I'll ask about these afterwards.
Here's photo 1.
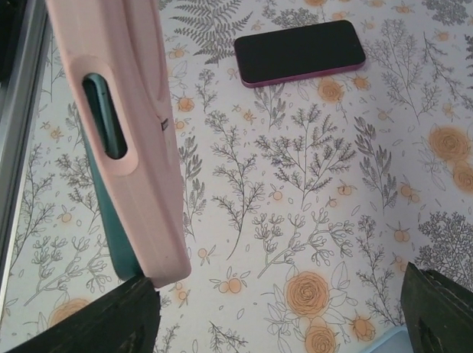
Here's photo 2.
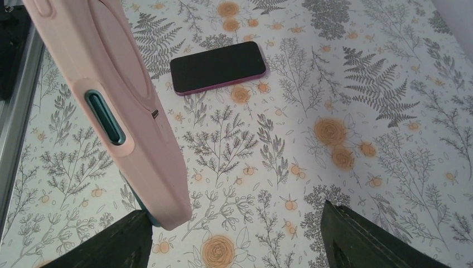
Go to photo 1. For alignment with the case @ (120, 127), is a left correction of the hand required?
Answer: yep
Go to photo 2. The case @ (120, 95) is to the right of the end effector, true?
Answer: nope
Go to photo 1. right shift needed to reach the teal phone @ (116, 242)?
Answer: nope
